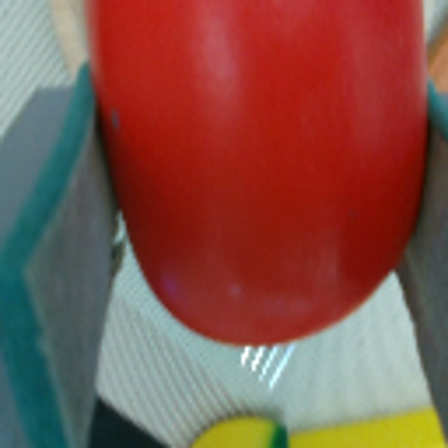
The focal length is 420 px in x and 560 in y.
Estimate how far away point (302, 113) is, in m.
0.056
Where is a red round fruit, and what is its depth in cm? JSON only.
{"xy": [267, 159], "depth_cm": 5.8}
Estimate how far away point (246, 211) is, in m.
0.061
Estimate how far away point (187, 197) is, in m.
0.062
